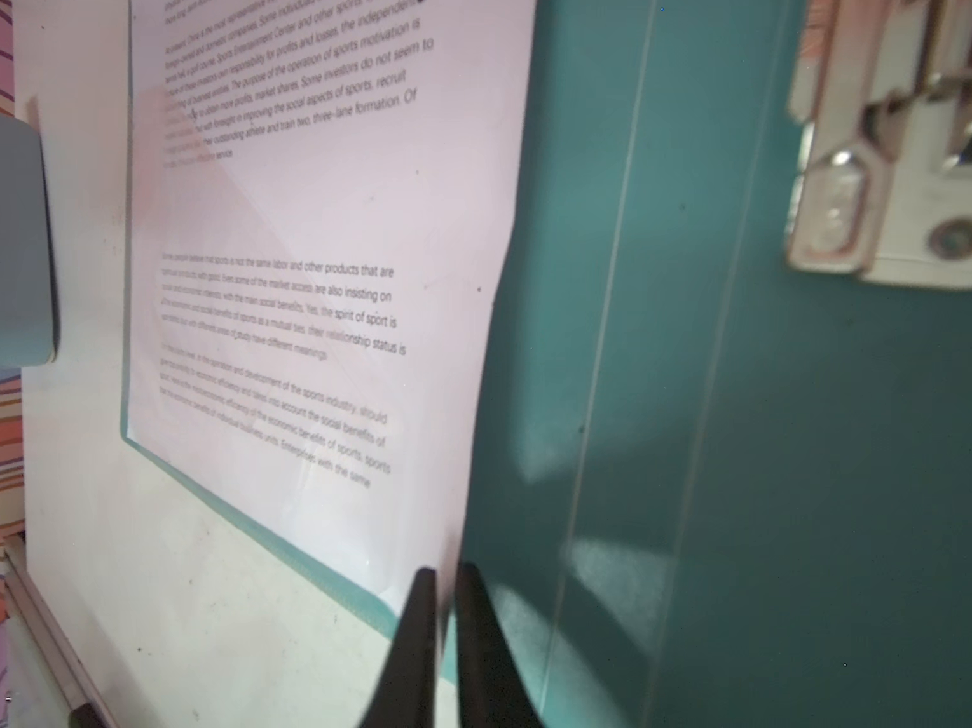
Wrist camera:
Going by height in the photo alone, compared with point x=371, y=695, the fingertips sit higher.
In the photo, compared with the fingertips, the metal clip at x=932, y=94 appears higher.
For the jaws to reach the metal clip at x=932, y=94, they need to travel 6.9 cm to the right, 9.0 cm up and 0.5 cm forward.
